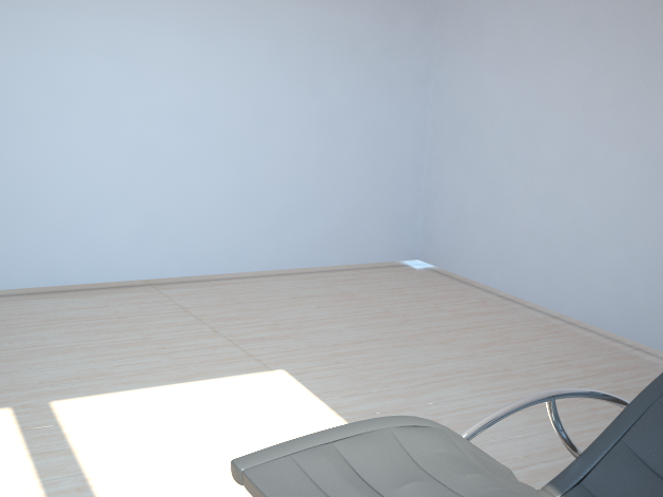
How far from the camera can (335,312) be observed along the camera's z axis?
6.22 metres

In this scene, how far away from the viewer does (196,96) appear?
6.51 m

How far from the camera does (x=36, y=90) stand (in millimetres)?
5971

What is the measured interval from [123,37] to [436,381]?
10.1ft

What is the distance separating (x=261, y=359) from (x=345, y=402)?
0.74 metres

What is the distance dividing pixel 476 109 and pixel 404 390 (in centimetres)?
291

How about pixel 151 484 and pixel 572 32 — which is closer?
pixel 151 484

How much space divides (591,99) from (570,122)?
24 centimetres

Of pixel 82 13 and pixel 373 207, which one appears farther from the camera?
pixel 373 207

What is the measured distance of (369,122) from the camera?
7.28m

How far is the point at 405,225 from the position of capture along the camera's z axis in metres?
7.66

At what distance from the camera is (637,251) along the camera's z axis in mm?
5766

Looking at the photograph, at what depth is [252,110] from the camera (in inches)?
266

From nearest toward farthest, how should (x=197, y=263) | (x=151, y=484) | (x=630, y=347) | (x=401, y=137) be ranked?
(x=151, y=484) < (x=630, y=347) < (x=197, y=263) < (x=401, y=137)

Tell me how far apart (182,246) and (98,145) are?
95 centimetres

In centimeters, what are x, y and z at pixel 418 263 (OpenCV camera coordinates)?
(73, 12, 779)

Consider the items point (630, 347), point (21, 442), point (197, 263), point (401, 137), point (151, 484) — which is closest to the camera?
point (151, 484)

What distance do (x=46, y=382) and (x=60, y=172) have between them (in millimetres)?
1894

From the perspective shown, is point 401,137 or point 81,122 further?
point 401,137

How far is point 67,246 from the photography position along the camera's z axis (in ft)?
20.6

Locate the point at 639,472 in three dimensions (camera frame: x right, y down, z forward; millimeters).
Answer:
(964, 698, 2927)

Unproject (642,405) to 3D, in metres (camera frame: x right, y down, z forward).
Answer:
(1.04, 0.52, 3.10)

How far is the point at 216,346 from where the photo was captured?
5.39 m
